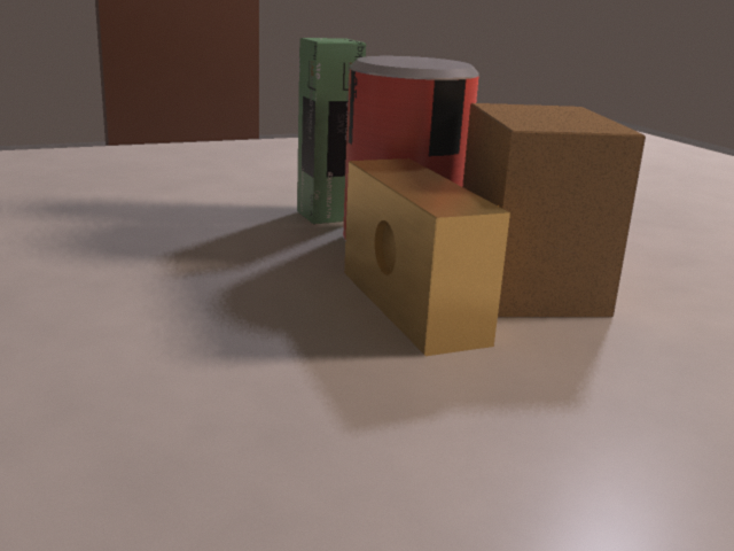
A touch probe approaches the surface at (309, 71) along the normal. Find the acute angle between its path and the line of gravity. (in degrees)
90
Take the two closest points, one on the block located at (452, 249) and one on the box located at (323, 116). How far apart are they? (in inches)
3.5
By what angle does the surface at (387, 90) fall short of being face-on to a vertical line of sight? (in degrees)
90
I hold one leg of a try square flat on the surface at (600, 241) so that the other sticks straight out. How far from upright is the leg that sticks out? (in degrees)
90
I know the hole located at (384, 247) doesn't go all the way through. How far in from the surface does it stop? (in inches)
0.2
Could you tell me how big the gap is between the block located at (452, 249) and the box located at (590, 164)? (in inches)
0.6
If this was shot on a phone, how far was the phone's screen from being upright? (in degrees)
21
